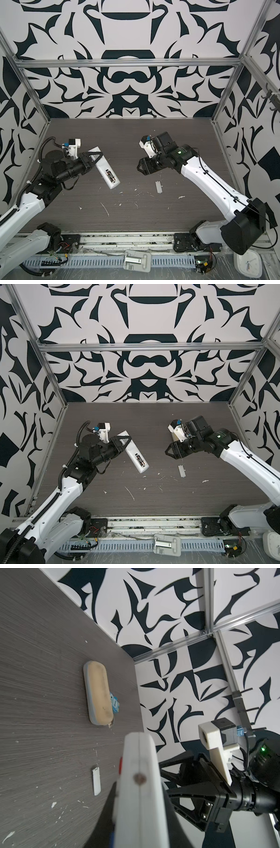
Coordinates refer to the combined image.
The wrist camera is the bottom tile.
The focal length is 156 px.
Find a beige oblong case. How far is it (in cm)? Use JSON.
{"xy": [98, 694], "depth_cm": 44.0}
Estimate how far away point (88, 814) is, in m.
0.367
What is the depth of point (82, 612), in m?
0.533
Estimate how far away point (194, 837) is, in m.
0.690
